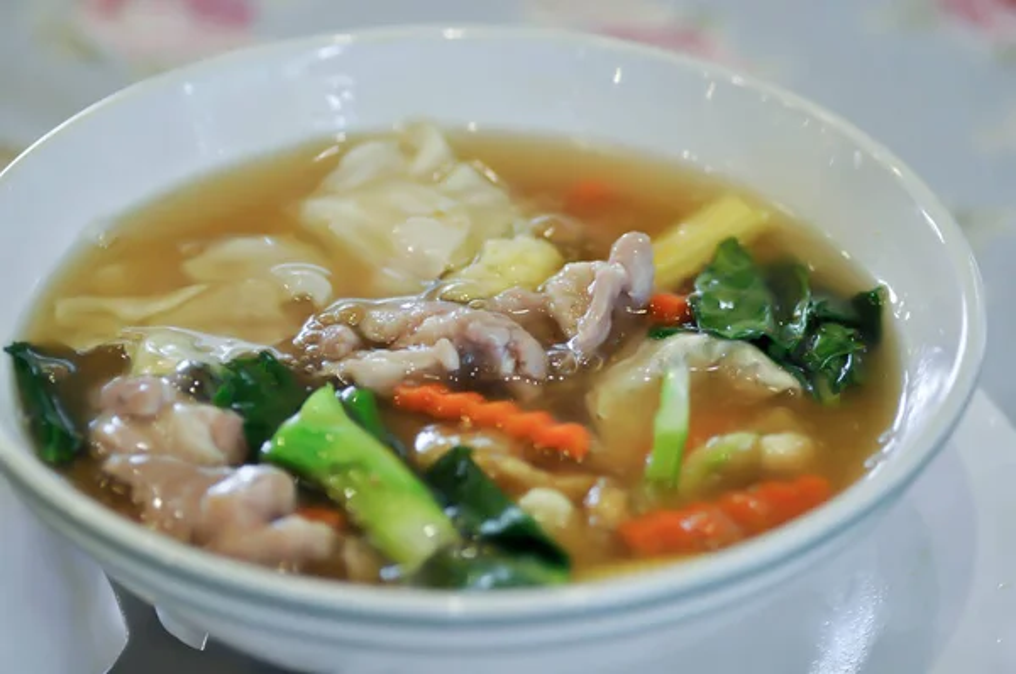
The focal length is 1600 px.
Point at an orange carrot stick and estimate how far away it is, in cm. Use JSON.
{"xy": [723, 519], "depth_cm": 26.1}
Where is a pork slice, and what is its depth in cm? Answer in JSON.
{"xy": [224, 508], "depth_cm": 24.6}
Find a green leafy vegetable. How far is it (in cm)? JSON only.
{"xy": [789, 319], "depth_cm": 31.1}
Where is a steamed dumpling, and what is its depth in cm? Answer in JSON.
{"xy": [408, 210], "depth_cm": 35.3}
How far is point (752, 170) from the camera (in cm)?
35.3
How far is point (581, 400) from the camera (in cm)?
29.4
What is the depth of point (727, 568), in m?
0.220
